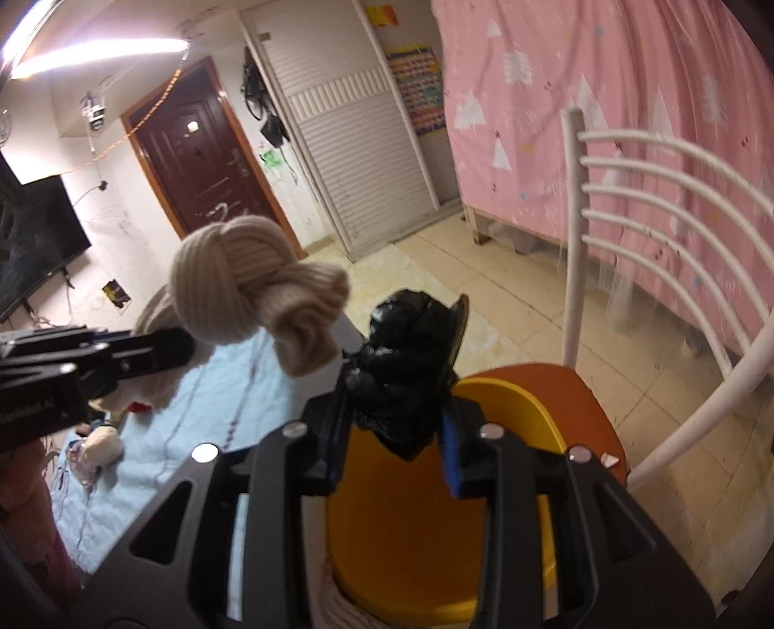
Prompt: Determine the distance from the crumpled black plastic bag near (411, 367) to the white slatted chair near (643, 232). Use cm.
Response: About 33.1 centimetres, straight-line.

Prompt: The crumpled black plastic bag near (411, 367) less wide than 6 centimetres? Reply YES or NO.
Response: YES

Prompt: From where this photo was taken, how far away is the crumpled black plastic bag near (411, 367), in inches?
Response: 3.5 inches.

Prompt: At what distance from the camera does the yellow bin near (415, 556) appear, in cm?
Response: About 28.8 centimetres.

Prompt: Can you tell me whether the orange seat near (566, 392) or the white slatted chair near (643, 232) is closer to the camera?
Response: That's the white slatted chair.

